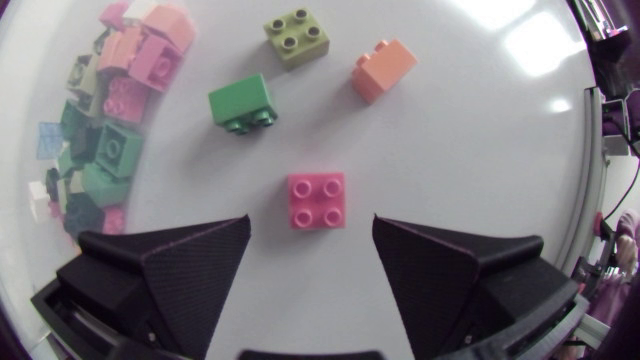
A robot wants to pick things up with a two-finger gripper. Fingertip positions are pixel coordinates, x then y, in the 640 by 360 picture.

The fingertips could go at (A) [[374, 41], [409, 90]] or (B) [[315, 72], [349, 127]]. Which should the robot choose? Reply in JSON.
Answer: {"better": "A", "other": "misses"}

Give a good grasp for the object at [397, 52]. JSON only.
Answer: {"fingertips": [[351, 49], [401, 101]]}

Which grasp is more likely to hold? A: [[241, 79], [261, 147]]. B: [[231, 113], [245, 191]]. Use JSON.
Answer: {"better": "A", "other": "finger_hits_object"}

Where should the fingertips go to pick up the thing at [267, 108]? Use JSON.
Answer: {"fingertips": [[234, 63], [274, 166]]}

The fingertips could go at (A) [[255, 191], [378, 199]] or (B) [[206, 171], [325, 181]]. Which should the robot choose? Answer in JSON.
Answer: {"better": "A", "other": "finger_hits_object"}

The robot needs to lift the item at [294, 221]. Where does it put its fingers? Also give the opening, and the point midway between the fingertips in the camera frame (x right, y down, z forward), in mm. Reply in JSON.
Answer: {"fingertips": [[274, 197], [358, 197]], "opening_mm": 51, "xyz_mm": [4, 21, 136]}

